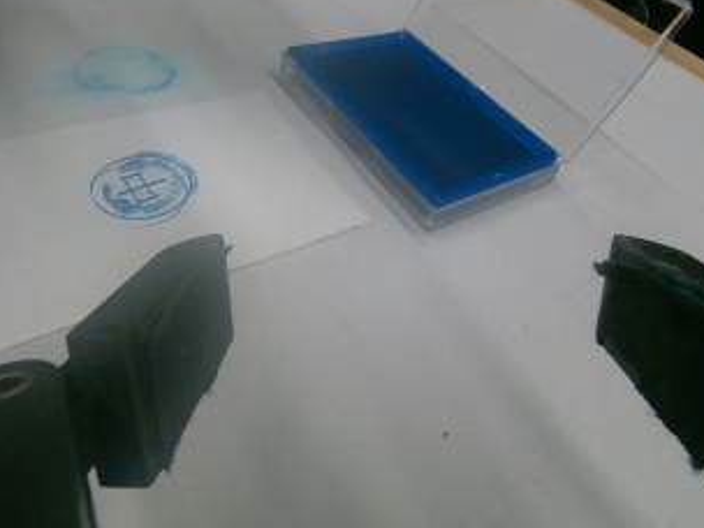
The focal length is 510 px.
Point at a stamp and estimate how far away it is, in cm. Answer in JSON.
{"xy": [142, 188], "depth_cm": 20.7}
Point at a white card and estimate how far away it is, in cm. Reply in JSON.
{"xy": [59, 204], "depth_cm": 19.4}
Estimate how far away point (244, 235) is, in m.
0.201
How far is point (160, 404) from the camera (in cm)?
6.7
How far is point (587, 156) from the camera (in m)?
0.288
